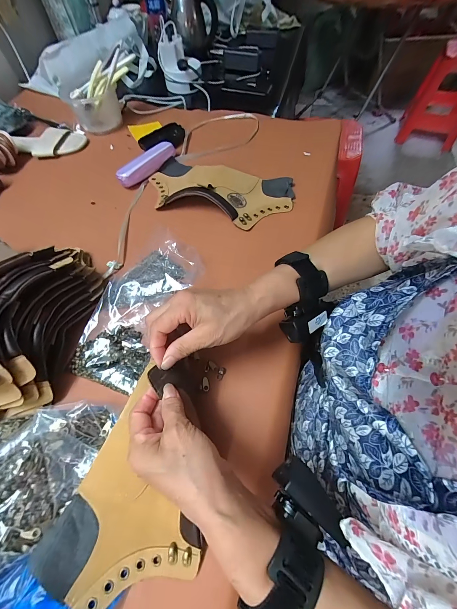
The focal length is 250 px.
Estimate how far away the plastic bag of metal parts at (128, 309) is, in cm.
39.6
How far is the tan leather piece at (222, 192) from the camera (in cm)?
49.5
